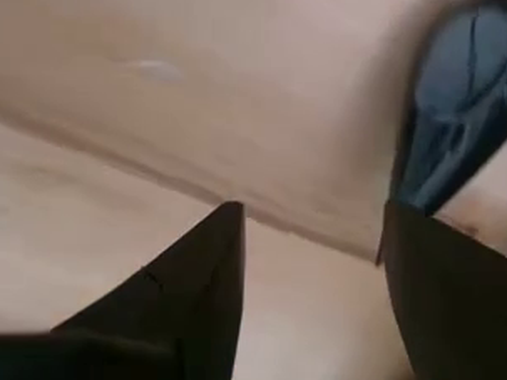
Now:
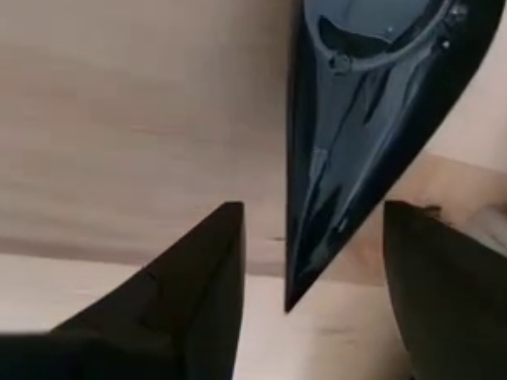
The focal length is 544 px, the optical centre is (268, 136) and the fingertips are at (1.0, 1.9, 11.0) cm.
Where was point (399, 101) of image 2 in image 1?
[461, 144]
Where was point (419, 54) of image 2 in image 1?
[478, 116]
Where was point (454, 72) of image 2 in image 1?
[497, 131]
